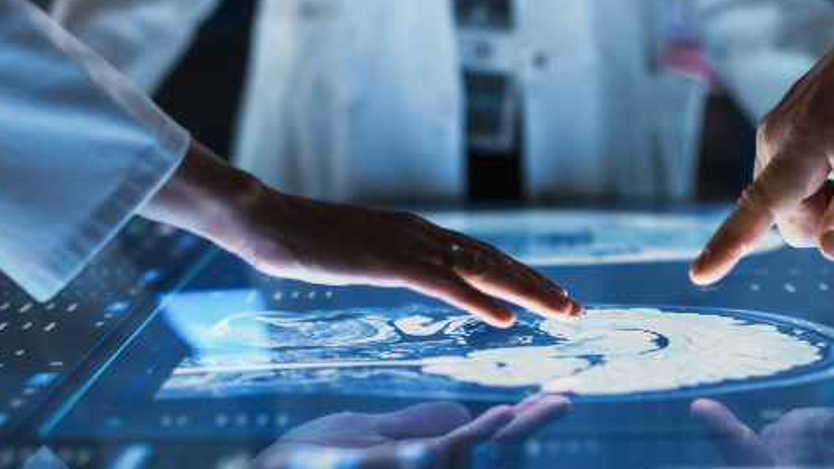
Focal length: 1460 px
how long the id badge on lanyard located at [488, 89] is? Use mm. 90 millimeters
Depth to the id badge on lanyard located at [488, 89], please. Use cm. 103.0 centimeters
